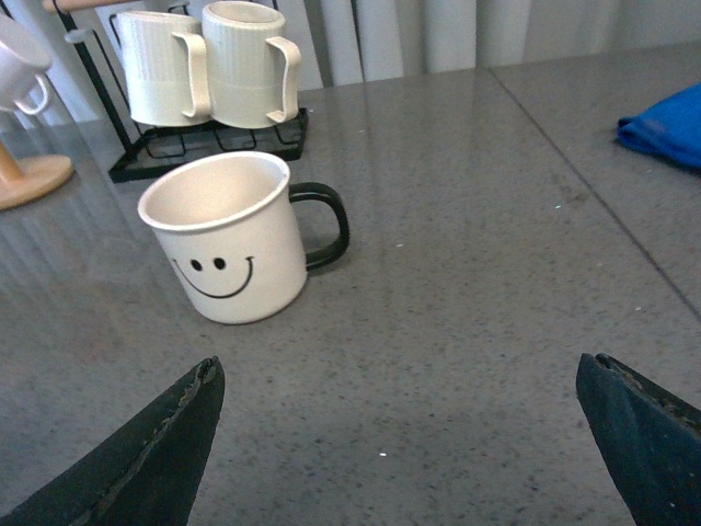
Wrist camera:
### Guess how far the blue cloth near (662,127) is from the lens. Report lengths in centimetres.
37.6 cm

